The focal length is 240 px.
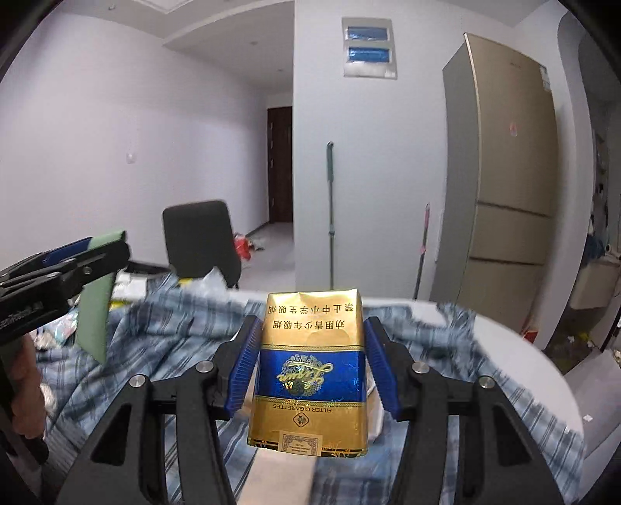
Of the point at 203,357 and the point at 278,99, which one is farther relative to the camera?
the point at 278,99

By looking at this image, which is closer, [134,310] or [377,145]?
[134,310]

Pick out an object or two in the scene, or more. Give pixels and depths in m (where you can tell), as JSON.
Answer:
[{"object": "blue plaid cloth", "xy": [155, 350], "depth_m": 0.348}, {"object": "wallet", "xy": [97, 299]}]

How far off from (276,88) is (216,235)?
3.491 m

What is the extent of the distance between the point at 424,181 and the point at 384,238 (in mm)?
435

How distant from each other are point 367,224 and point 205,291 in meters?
1.130

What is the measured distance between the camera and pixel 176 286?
54.4 centimetres

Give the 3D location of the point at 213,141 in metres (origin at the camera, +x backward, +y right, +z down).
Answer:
(-2.418, -1.133, -1.390)

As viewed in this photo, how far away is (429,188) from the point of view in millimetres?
1257

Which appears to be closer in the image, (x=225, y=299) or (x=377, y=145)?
(x=225, y=299)

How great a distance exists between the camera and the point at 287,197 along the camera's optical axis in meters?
4.141

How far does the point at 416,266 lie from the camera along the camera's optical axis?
4.703 feet

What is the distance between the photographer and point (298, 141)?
1339 millimetres

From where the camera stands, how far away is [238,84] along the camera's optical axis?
2608mm

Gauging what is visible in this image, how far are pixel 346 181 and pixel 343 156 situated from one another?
0.157 meters

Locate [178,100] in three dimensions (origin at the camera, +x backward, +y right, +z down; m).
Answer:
(-1.680, -1.275, -1.555)

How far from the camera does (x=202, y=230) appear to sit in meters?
1.075

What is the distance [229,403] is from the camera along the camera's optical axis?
60mm
